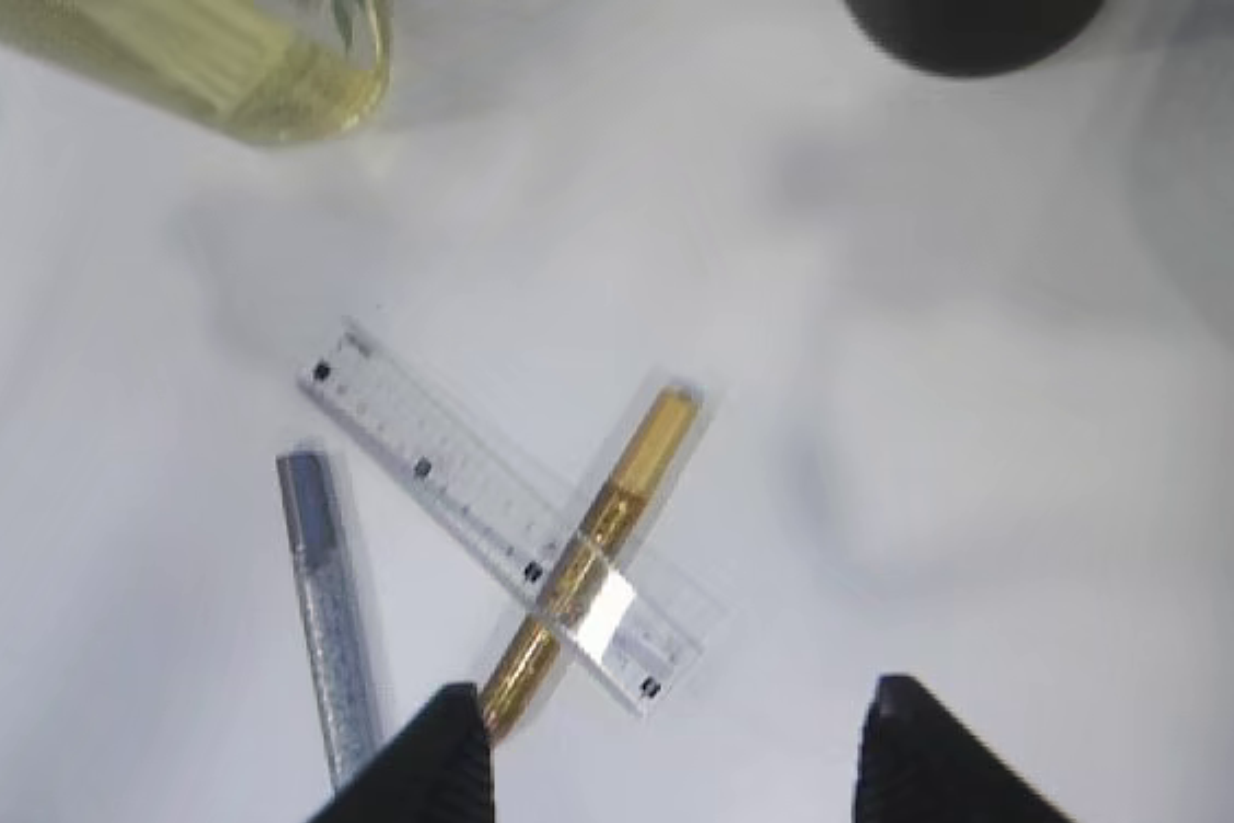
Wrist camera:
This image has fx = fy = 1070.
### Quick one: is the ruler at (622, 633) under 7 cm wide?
yes

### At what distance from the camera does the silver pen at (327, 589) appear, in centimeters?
34.1 cm

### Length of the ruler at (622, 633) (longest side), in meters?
0.155 m

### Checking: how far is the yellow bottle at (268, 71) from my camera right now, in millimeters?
302 mm

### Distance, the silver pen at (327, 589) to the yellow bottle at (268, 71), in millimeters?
154 mm

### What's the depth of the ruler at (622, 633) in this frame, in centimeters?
32.8 cm

